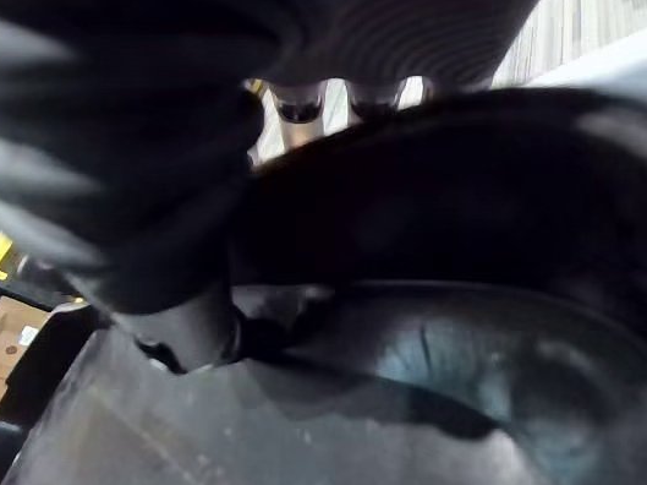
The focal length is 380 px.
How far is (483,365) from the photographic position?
0.113 m

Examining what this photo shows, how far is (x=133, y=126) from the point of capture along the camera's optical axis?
52 mm

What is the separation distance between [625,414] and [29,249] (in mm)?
131

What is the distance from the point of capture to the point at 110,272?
67mm

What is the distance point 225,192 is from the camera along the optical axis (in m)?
0.070

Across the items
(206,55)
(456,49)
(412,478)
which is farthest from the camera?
(412,478)

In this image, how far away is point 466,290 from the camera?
0.121 m

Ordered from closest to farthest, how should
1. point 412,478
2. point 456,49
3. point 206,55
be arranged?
point 206,55
point 456,49
point 412,478

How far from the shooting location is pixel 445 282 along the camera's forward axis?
0.123 m

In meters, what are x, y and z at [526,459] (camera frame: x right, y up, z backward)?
(0.052, -0.055, -0.098)

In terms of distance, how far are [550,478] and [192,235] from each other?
102 millimetres

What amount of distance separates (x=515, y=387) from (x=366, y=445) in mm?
45

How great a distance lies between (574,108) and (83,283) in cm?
10.9

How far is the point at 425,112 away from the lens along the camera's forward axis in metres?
0.100

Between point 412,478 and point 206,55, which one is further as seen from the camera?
point 412,478

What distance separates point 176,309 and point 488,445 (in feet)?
0.288

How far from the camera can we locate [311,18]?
0.062 meters

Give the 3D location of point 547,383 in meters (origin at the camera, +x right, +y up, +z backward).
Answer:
(0.059, -0.038, -0.104)

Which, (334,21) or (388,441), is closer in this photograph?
(334,21)

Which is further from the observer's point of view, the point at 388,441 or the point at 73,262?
the point at 388,441

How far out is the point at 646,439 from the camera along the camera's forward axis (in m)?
0.090

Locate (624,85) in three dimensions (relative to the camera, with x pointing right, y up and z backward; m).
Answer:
(0.115, 0.060, -0.151)
